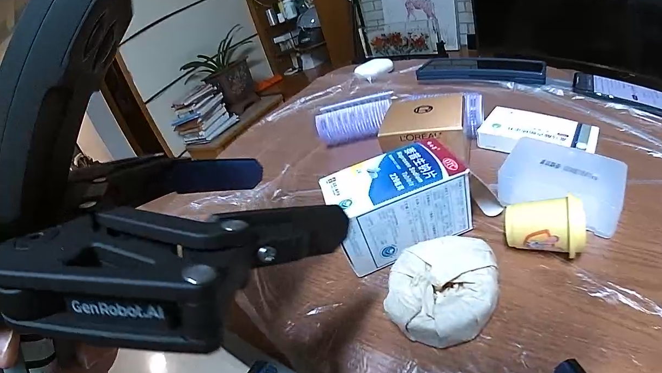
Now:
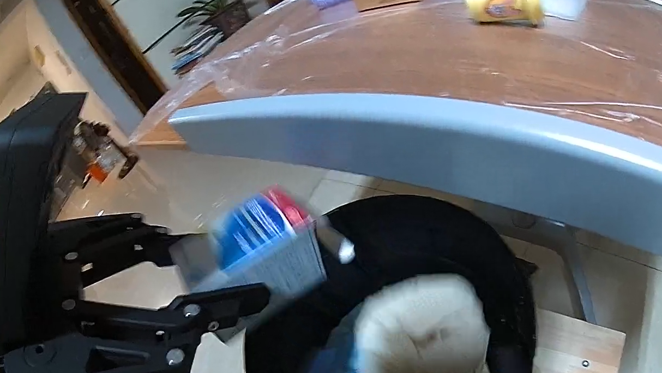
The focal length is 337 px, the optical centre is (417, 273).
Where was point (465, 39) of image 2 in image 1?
[502, 283]
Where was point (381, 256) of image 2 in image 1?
out of view
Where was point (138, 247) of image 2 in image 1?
moved
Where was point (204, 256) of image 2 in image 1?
moved
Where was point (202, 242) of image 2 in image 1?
moved
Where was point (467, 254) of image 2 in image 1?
out of view
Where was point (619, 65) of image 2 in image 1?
[648, 328]
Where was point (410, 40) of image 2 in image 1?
hidden
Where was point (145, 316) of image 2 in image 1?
on the gripper
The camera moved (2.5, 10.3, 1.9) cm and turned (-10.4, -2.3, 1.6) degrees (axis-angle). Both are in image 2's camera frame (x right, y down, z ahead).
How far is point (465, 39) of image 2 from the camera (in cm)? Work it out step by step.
Same point in image 1: (502, 283)
Lens distortion: too large to triangulate
Estimated depth ~ 15.5 cm
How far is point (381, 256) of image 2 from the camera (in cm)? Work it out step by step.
Same point in image 1: out of view, so can't triangulate
Estimated depth ~ 34.0 cm
